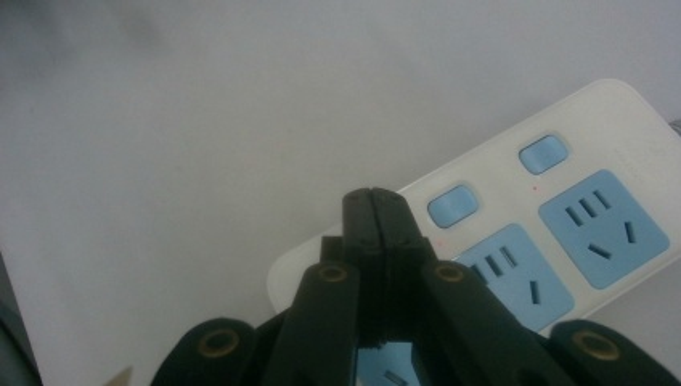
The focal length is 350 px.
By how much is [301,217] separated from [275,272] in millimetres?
38

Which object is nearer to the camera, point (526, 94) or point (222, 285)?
point (222, 285)

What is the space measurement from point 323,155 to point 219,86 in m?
0.07

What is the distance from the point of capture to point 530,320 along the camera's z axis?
0.383 feet

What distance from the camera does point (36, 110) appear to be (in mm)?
177

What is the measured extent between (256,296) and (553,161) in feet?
0.43

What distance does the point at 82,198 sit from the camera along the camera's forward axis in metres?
0.16

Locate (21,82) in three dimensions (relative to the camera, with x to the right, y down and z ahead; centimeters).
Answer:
(-16.6, -5.8, 18.1)

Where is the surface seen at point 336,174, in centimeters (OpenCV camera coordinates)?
(-0.1, -0.9, 16.3)

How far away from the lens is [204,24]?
0.19 meters

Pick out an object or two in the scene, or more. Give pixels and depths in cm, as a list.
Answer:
- white power strip (611, 113): 13.8 cm

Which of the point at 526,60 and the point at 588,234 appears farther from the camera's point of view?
the point at 526,60

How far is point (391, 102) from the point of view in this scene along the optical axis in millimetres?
172

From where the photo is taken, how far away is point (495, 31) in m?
0.18

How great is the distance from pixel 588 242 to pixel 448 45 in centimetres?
11.4

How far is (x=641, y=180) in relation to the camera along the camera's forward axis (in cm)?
12.9

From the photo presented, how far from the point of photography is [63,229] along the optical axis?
0.524 ft
